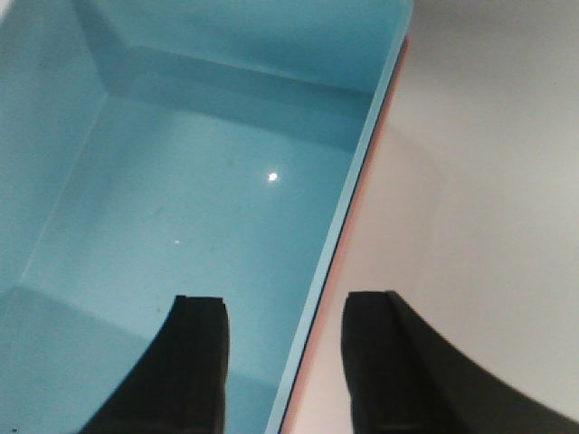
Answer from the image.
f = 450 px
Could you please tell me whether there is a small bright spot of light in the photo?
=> Yes, there is.
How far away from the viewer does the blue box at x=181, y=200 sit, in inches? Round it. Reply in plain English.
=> Around 13 inches.
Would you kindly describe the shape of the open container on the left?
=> It looks like a rectangular, box-like shape with straight sides.
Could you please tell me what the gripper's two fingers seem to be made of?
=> Black plastic or rubber
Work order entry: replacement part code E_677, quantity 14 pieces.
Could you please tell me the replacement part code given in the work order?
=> The replacement part code is E_677.
